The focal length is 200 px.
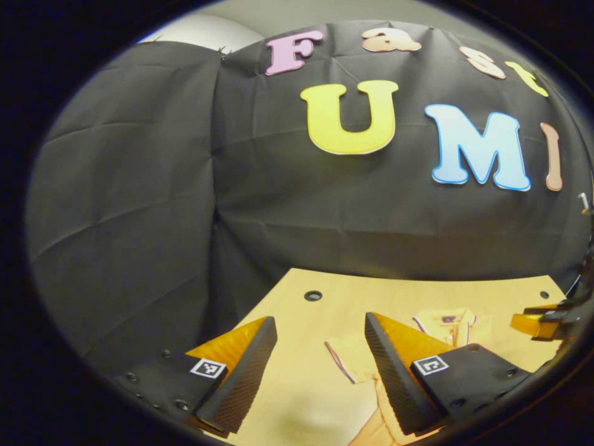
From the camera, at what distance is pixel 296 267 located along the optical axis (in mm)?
824

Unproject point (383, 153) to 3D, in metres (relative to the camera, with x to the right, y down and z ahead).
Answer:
(0.296, -0.279, 0.609)

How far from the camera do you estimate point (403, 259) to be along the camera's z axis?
0.61 m

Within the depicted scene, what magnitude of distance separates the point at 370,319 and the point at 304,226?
0.66 meters

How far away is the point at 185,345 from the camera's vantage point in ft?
2.31

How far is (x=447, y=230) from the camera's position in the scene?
1.712ft

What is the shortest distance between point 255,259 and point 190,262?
330 millimetres

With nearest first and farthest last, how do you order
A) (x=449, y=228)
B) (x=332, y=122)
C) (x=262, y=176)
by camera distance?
1. (x=449, y=228)
2. (x=332, y=122)
3. (x=262, y=176)

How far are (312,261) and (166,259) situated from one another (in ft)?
2.13

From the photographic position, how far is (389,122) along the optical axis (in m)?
0.58

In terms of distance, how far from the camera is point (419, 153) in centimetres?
55.0

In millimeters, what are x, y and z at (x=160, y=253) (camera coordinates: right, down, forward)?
(-604, 142, 711)

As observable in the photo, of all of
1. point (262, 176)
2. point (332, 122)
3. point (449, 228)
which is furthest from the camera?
point (262, 176)

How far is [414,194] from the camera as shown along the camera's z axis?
0.57 meters

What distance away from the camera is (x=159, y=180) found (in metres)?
0.72

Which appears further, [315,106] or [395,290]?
[315,106]

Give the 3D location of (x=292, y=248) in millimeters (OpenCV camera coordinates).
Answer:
(-18, 120, 813)

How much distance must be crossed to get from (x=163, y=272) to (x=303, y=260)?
0.64 meters

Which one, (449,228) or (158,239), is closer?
(449,228)

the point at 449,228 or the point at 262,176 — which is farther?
the point at 262,176

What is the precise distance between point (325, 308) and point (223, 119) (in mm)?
1130

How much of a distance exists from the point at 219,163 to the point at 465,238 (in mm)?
1162

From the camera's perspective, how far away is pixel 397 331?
98 millimetres
